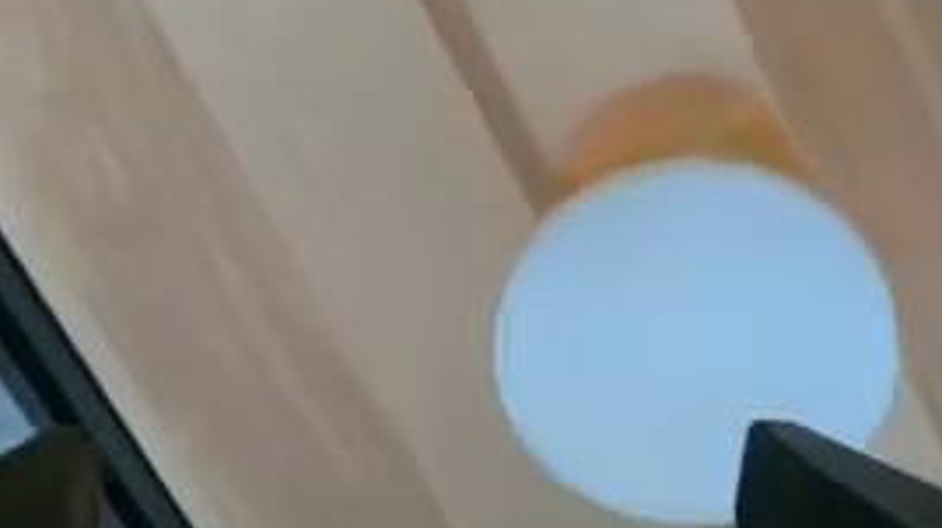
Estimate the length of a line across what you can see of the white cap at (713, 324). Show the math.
Actual size ≈ 4.4 cm
Endpoints: (519, 437), (858, 241)
Size in the image = √((858 − 519)² + (437 − 241)²) = 392 px
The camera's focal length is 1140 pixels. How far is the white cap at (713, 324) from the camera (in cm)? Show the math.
Depth = focal length × actual size / size in the image = 1140 × 4.4 / 392 = 12.8 cm
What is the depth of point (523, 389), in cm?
13.7
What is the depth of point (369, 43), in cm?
19.3
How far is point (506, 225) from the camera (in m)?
0.200
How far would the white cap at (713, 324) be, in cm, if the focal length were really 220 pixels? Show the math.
Depth = focal length × actual size / size in the image = 220 × 4.4 / 392 = 2.5 cm
